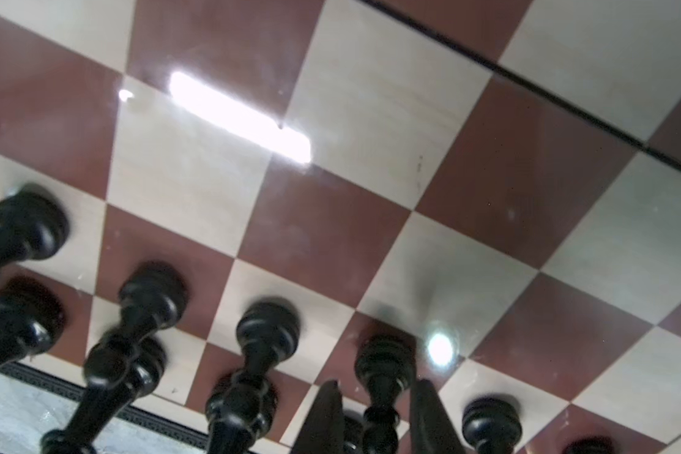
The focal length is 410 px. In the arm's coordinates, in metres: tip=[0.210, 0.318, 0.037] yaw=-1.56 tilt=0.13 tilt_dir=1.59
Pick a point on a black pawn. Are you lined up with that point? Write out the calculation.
Black pawn: pixel (383, 363)
Going straight down, the gripper lands at: (372, 384)
Offset right in the picture ≈ 0.002 m
Offset up in the picture ≈ 0.002 m
Picture right, in the arm's axes = (cos(yaw), sin(yaw)) = (cos(-1.56), sin(-1.56)) = (0.011, -1.000)
Picture up, in the arm's axes = (-sin(yaw), cos(yaw)) = (1.000, 0.011)
Move = offset right · picture right + offset up · picture up = 0.002 · (0.011, -1.000) + 0.002 · (1.000, 0.011) = (0.002, -0.002) m
Goal = tip + move = (0.210, 0.318) + (0.002, -0.002) = (0.212, 0.316) m
Distance to move = √(0.002² + (-0.002)²) = 0.003 m
Lined up (within 0.02 m)? 0.003 < 0.02, so yes
